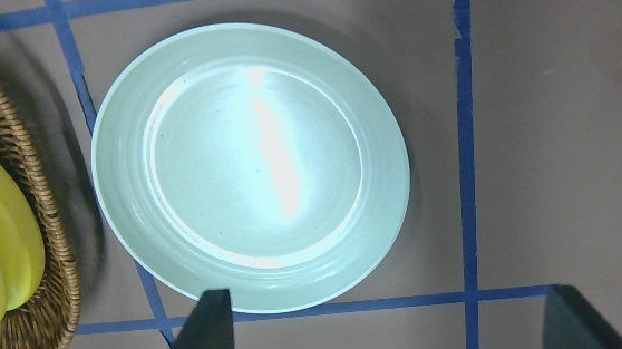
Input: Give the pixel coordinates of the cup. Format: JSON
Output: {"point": null}
